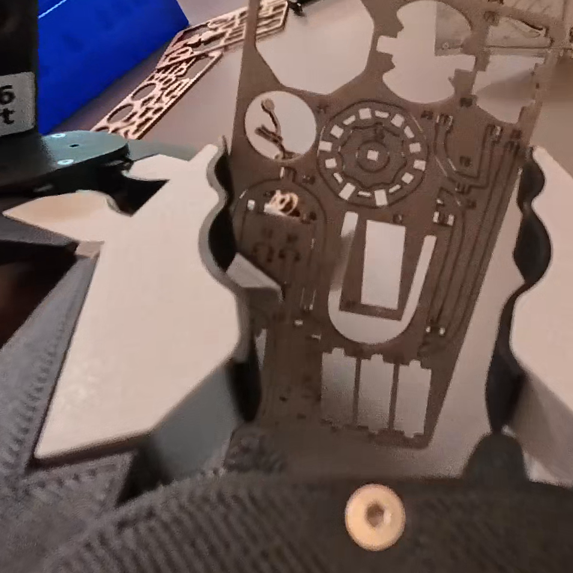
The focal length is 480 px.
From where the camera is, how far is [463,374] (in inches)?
8.65

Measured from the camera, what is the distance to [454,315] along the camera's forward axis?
0.148 metres

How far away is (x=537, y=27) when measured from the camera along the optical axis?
114 mm

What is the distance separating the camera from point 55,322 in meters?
0.087

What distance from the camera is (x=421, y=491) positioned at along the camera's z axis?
0.186 feet

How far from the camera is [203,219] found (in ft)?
0.335

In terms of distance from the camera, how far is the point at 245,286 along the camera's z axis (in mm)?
152

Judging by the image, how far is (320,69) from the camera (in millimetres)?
415
